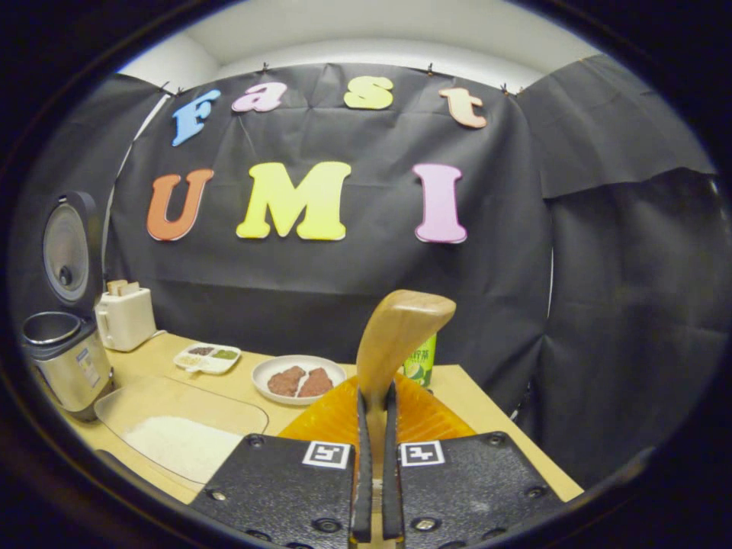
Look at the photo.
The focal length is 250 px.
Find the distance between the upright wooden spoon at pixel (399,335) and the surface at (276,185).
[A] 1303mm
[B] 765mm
[B]
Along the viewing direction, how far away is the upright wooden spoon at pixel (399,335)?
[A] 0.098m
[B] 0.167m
[A]
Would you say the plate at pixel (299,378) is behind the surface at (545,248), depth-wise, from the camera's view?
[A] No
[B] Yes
[A]
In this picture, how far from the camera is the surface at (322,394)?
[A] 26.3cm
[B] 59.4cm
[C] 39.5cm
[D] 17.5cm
[C]
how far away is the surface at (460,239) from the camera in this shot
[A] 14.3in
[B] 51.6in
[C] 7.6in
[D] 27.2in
[D]
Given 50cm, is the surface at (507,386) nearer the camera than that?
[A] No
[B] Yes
[A]
